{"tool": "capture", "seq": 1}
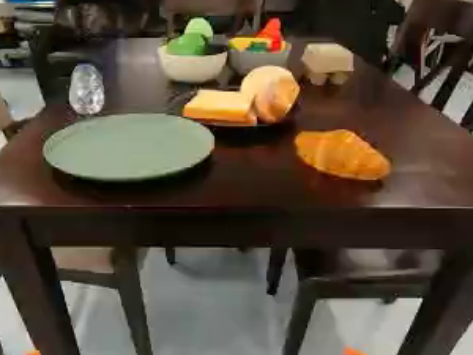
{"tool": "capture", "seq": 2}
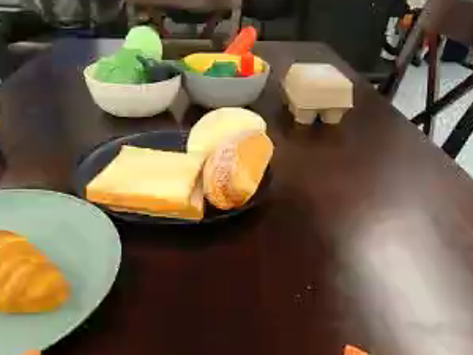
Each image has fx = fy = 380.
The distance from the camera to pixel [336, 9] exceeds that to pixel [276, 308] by 297 centimetres.
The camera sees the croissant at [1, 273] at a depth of 27 centimetres.
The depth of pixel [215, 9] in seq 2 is 118 centimetres.
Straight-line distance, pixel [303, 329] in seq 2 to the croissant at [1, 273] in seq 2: 24 centimetres.
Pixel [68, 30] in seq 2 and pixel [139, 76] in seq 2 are 240 centimetres apart.
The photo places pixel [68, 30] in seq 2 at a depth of 268 centimetres.
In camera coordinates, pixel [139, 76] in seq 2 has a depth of 63 centimetres.
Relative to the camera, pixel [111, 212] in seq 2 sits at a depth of 40 centimetres.
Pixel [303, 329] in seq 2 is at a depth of 29 centimetres.
